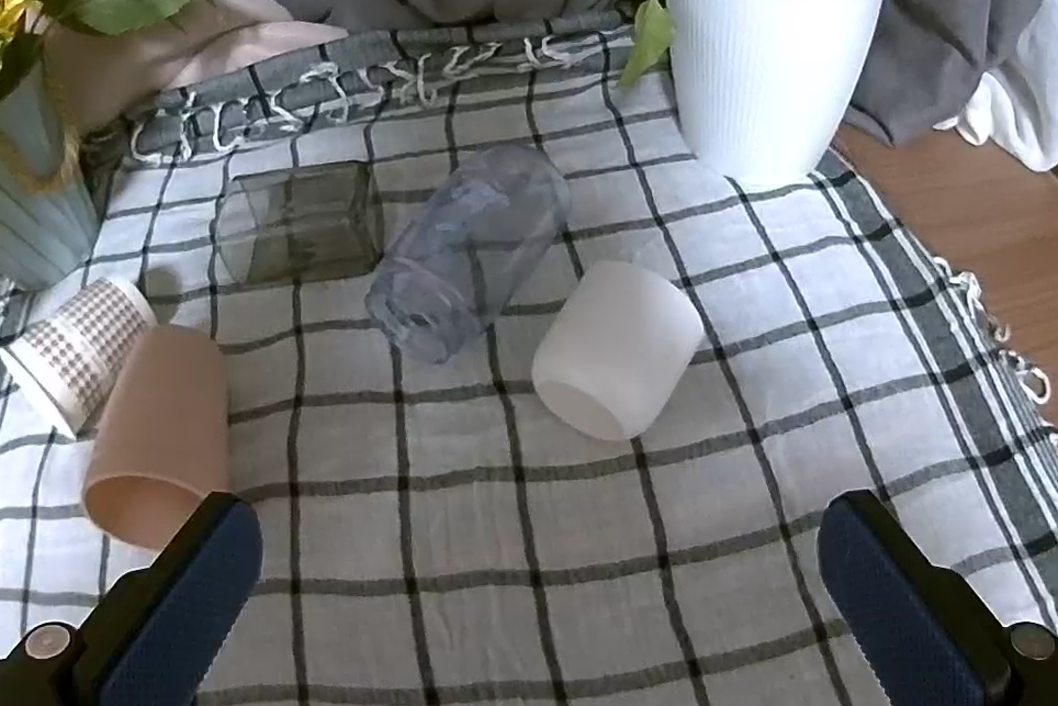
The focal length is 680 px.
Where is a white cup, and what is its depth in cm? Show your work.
Location: (611, 358)
Endpoints: (572, 425), (662, 278)
Span in the image = sqrt((662 - 572)**2 + (425 - 278)**2) = 172 px
Physical span ~ 8.0 cm
Depth = focal length * physical span / span in the image = 680 * 8.0 / 172 = 31.6 cm
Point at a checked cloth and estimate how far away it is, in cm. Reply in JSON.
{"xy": [538, 694], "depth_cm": 25.1}
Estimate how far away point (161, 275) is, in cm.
42.4
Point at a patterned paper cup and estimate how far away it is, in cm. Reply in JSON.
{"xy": [68, 358], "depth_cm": 31.8}
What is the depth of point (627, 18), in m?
0.52
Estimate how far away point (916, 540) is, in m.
0.28
